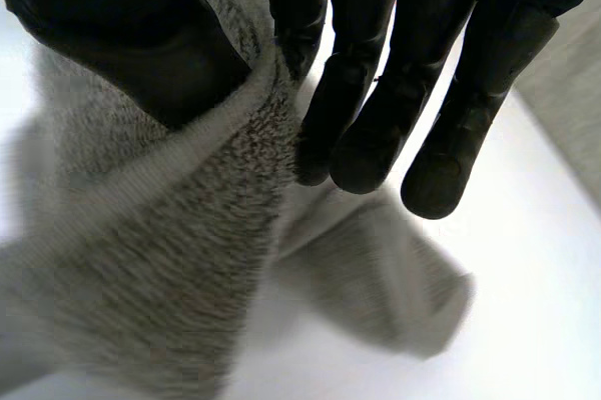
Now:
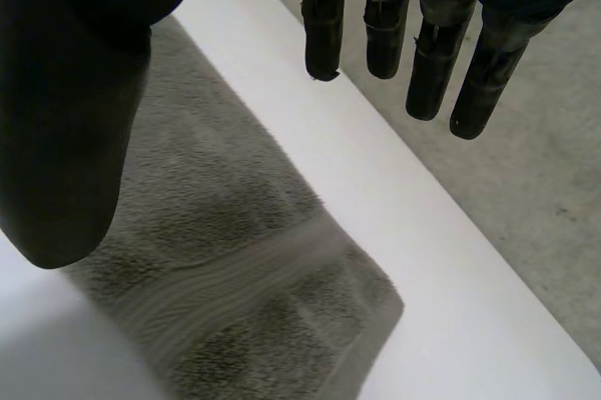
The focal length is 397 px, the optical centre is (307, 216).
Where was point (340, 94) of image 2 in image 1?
[512, 124]
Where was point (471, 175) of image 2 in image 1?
out of view
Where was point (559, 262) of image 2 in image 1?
out of view
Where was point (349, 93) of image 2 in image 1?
[522, 122]
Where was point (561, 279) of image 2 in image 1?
out of view
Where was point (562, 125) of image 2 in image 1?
out of view
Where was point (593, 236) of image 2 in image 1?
out of view
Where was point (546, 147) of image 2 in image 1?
out of view
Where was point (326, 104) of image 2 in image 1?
[496, 136]
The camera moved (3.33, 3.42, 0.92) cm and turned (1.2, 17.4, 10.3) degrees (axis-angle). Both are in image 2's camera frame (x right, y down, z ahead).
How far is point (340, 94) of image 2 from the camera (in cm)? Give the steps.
Match in image 1: (512, 124)
Lens distortion: small
Corrected for the turn = (512, 124) rotated by (-1.2, -17.4, -10.3) degrees = (360, 119)
Disparity in y = 119 - 94 = 25 px
Pixels from centre = 119 - 216 = -97 px
Depth = (focal length · move down - pixels from centre · move ahead) / disparity = (397 · 3.42 - (-97) · 0.92) / 25 = (1357.74 - (-89.24)) / 25 = 1446.98 / 25 = 57.9 cm
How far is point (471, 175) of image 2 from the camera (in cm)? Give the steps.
Match in image 1: out of view, so can't triangulate
Depth ≈ 60.7 cm
